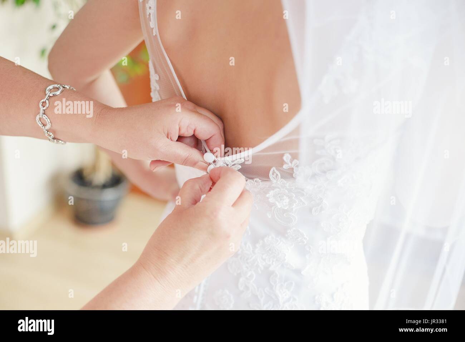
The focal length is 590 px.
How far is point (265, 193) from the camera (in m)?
0.763
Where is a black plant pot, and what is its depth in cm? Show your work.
Position in the image: (96, 198)
Opposite edges: (73, 201), (125, 193)
Size in the image = sqrt((125 - 73)^2 + (201 - 193)^2) = 53 px
Actual size ≈ 16.0 cm
Distance = focal length * actual size / size in the image = 590 * 16.0 / 53 = 178.1 cm
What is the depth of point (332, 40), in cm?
63.7
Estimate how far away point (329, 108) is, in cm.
66.9
